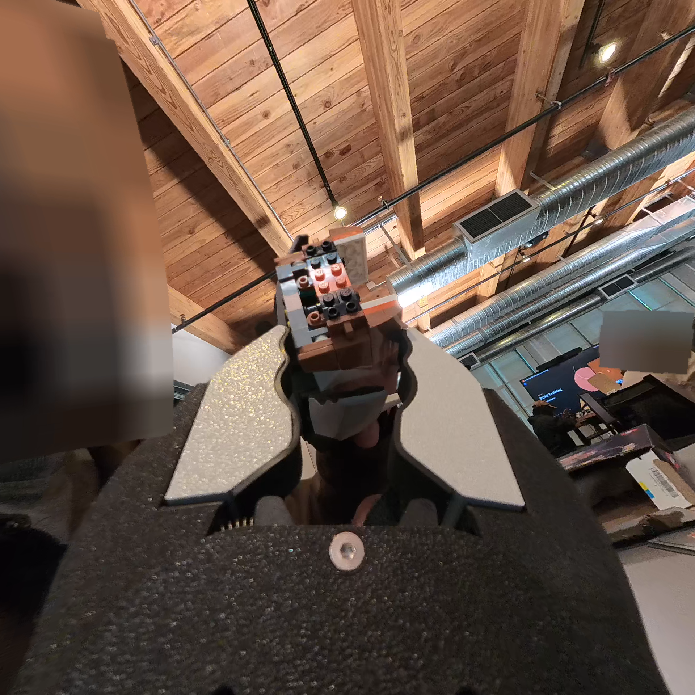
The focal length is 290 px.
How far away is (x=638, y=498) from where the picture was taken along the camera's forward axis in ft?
1.47

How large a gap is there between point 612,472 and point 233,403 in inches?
25.04

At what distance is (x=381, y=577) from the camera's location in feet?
0.15

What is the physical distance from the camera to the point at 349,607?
0.144 ft

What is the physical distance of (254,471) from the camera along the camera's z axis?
0.07 metres

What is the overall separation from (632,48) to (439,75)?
2072mm

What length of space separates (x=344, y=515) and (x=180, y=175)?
2.65 meters

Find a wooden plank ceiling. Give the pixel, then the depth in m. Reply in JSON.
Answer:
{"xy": [329, 87], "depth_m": 2.046}

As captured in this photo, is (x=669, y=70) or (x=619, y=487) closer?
(x=619, y=487)

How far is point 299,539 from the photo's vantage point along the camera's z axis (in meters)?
0.05

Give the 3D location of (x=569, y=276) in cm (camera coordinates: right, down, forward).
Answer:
(370.8, -118.2, 486.9)

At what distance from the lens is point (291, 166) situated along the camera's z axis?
2.39 m

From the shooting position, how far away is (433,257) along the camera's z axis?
2.91m

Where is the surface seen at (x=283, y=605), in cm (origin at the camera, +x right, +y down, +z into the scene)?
(-1.0, 3.9, 4.4)

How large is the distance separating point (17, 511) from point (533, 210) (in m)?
3.38

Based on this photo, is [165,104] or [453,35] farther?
[453,35]

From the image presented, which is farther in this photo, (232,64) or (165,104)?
(232,64)

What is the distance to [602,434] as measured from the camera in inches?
183.22
